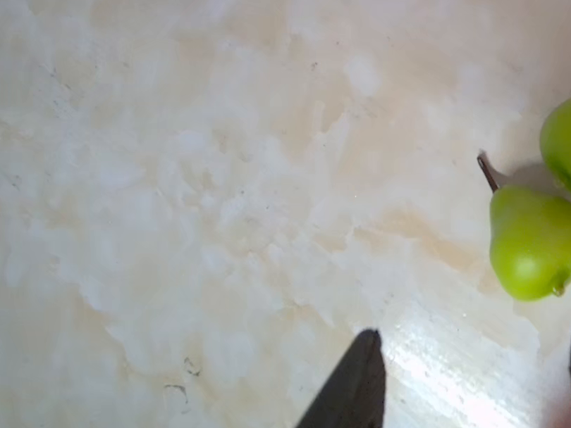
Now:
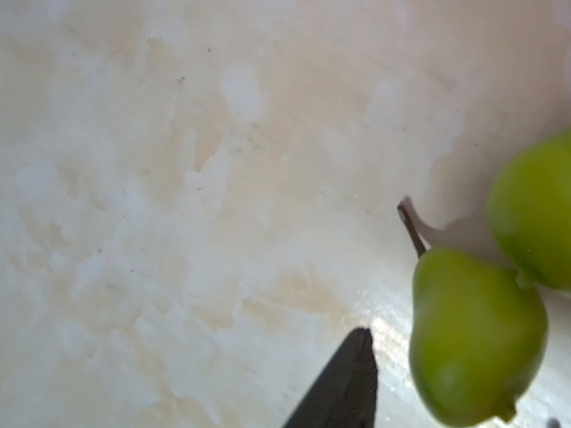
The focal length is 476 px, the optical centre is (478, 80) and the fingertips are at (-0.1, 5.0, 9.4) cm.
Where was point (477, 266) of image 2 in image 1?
[535, 195]
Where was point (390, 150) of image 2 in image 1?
[473, 117]
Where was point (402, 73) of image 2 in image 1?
[483, 61]
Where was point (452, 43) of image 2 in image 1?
[521, 41]
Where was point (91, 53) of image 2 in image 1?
[245, 44]
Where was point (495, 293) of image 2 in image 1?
[549, 211]
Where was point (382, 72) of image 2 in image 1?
[469, 60]
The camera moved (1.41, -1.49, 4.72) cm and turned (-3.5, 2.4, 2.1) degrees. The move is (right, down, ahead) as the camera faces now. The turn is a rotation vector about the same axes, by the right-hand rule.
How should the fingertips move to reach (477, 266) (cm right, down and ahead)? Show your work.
Match in image 1: (535, 195)
Lens distortion: small
Without the rotation = (535, 195) rotated by (3.5, -2.4, -2.1) degrees = (518, 162)
Shift in y = 162 - 266 = -104 px
Pixels from centre = 162 - 80 = 82 px
Depth = (focal length · move down - pixels from centre · move ahead) / shift = (476 · (-1.49) - 82 · 4.72) / (-104) = (-709.24 - 387.04) / (-104) = -1096.28 / (-104) = 10.5 cm
Right of the camera ≈ 0.0 cm
Down from the camera ≈ 3.9 cm
Offset = (right, down, depth) - fingertips = (0.0, 3.9, 10.5) - (-0.1, 5.0, 9.4) = (0.1, -1.1, 1.1) cm
If I closed now, would that point be between the fingertips? no
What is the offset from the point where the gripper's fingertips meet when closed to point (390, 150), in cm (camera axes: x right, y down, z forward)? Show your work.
Match in image 1: (473, 117)
Lens distortion: small
Without the rotation = (473, 117) rotated by (3.5, -2.4, -2.1) degrees = (454, 88)
Shift in x = 454 - 390 = 64 px
Pixels from centre = 454 - 478 = -24 px
Depth = (focal length · move right - pixels from centre · move ahead) / shift = (476 · 1.41 - (-24) · 4.72) / 64 = (671.16 - (-113.28)) / 64 = 784.44 / 64 = 12.3 cm
Right of the camera = (x - centre x) · depth / focal length = (390 - 478) · 12.3 / 476 = -2.3 cm
Down from the camera = (y - centre y) · depth / focal length = (150 - 80) · 12.3 / 476 = 1.8 cm
Offset = (right, down, depth) - fingertips = (-2.3, 1.8, 12.3) - (-0.1, 5.0, 9.4) = (-2.2, -3.2, 2.9) cm
If I closed now, would that point be between the fingertips? no
